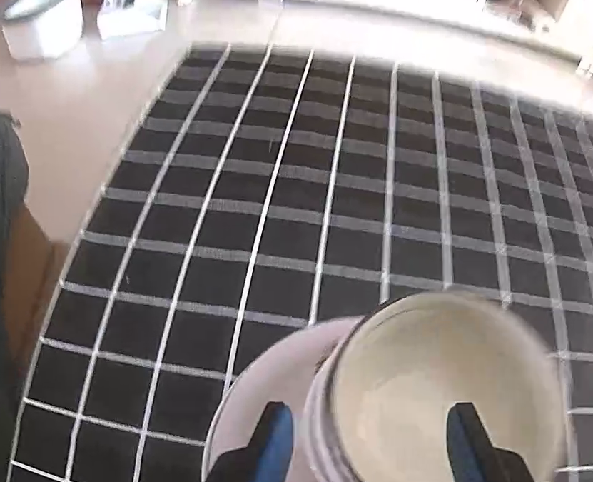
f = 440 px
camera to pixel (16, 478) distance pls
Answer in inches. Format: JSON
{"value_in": 7.6}
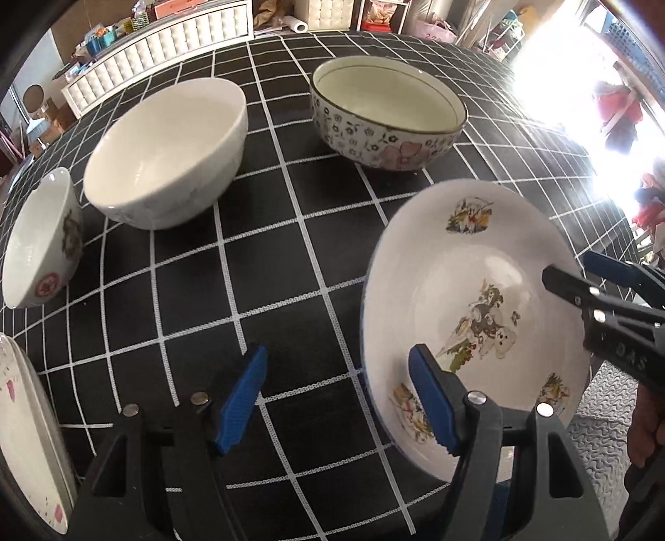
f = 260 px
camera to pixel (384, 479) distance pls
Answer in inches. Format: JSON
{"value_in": 4.0}
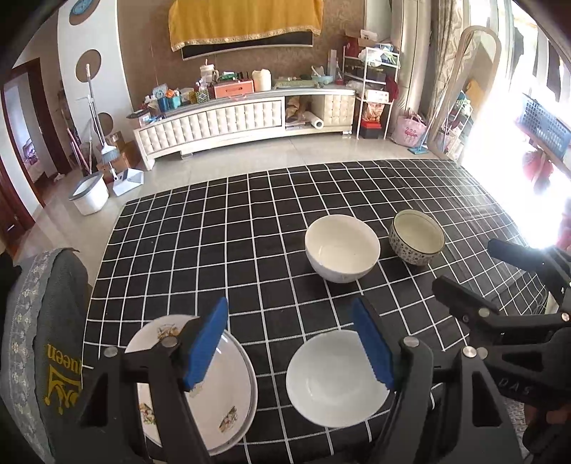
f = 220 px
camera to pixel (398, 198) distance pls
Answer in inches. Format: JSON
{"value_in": 17.5}
